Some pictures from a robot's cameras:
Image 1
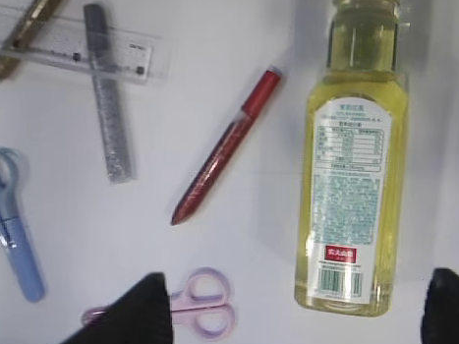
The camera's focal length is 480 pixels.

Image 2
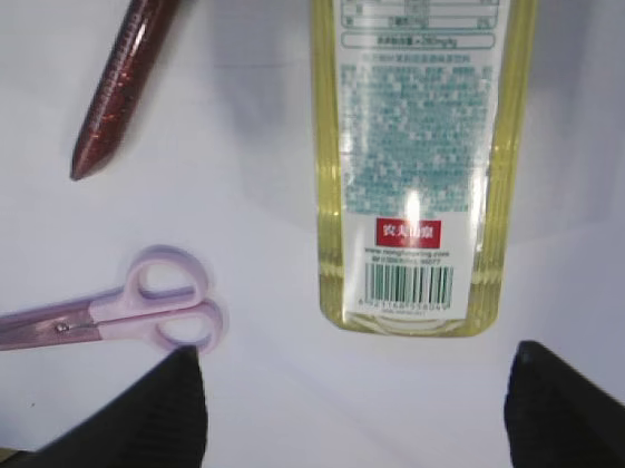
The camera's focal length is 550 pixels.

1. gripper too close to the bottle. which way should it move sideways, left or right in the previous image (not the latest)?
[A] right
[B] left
B
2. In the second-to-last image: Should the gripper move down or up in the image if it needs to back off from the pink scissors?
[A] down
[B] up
B
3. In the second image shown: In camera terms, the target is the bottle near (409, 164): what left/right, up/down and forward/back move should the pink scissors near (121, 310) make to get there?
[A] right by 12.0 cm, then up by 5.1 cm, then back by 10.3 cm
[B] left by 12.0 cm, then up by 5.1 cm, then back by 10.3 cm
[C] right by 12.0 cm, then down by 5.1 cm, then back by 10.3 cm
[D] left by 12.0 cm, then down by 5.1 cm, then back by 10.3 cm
A
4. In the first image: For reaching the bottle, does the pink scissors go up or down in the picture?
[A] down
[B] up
B
